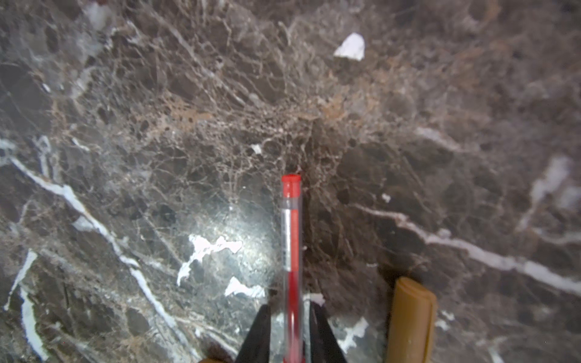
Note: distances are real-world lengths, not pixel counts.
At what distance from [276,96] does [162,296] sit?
0.377 ft

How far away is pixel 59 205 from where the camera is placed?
0.112m

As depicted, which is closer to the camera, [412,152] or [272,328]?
[412,152]

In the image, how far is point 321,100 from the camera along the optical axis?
0.081 m

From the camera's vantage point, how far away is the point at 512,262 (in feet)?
0.263

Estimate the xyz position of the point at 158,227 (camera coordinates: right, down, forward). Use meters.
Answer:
(-0.067, 0.022, 0.104)

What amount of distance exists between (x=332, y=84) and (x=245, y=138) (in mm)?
41

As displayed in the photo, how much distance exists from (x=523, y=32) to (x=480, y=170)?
0.044 m

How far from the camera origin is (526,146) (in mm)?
73

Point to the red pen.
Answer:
(291,235)

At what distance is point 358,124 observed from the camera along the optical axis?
3.18 inches

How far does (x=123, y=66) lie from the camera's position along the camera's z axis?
92 millimetres

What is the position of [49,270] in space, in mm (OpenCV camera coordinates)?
(-144, 50, 122)

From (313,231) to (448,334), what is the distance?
0.238ft

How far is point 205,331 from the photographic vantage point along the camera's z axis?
4.37 inches

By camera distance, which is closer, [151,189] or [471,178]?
[471,178]

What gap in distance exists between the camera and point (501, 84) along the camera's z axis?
0.233 ft
